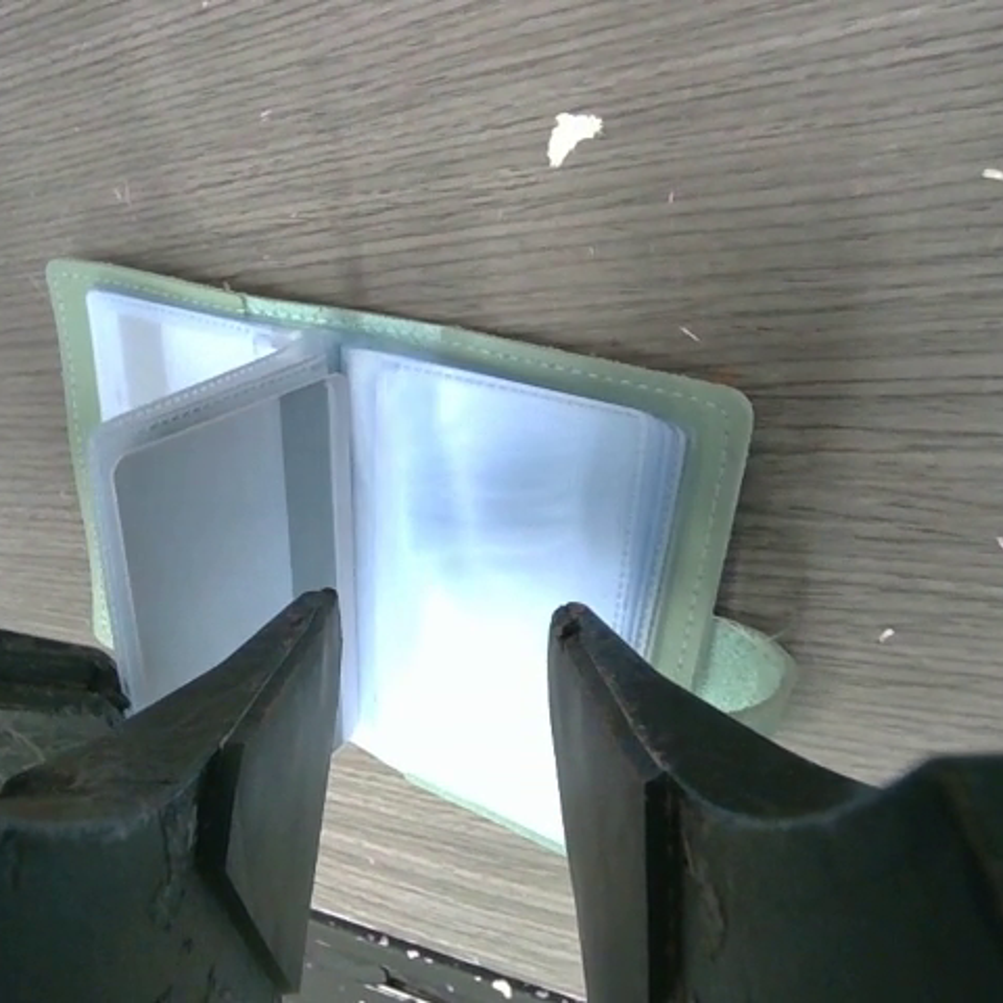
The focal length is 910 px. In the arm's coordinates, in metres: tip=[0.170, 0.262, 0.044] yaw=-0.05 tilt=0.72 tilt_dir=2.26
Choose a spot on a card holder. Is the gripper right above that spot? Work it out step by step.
Card holder: pixel (467, 475)
Spot straight below the gripper: (530, 553)
Gap right in the picture ≈ -0.014 m
Gap up in the picture ≈ 0.013 m
Picture right, in the arm's axes = (cos(yaw), sin(yaw)) = (cos(-0.05), sin(-0.05)) = (0.999, -0.050)
Picture up, in the arm's axes = (-sin(yaw), cos(yaw)) = (0.050, 0.999)
Move = gap right · picture right + gap up · picture up = -0.014 · (0.999, -0.050) + 0.013 · (0.050, 0.999) = (-0.013, 0.014) m
Goal = tip + move = (0.170, 0.262) + (-0.013, 0.014) = (0.157, 0.276) m
Distance to move = √((-0.013)² + 0.014²) = 0.019 m
Lined up (within 0.02 m)? 0.019 < 0.02, so yes
